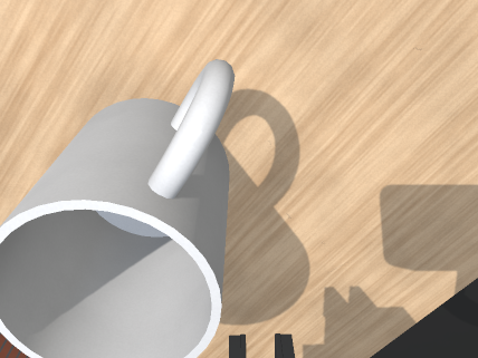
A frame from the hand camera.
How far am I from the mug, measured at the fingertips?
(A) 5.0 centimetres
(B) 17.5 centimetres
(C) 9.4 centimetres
C
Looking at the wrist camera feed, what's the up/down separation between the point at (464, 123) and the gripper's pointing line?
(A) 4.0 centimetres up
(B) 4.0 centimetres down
A
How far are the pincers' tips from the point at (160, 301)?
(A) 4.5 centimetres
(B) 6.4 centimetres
B
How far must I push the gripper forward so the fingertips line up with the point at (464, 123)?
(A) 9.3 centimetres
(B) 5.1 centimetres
A
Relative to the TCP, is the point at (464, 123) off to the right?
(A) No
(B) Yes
B
